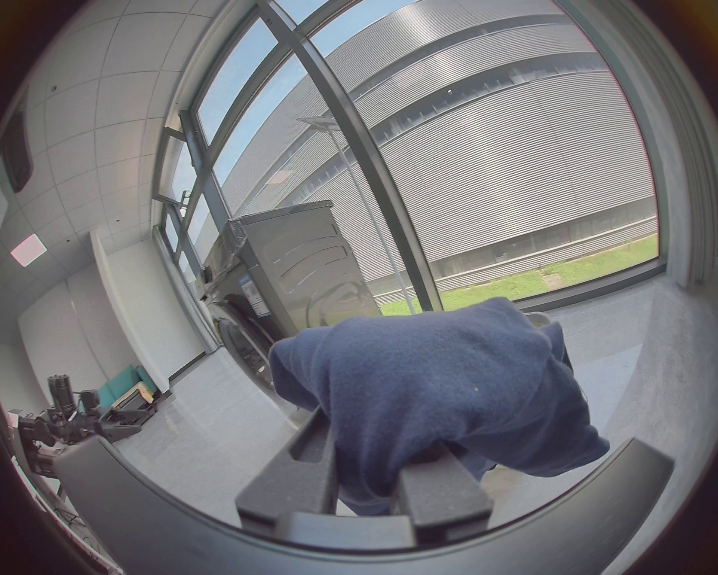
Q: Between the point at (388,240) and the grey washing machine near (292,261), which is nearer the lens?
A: grey washing machine near (292,261)
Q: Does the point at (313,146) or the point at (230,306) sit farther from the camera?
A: point at (313,146)
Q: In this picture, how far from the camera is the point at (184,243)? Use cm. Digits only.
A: 237.5
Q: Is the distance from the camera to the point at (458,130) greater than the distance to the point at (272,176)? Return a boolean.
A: False
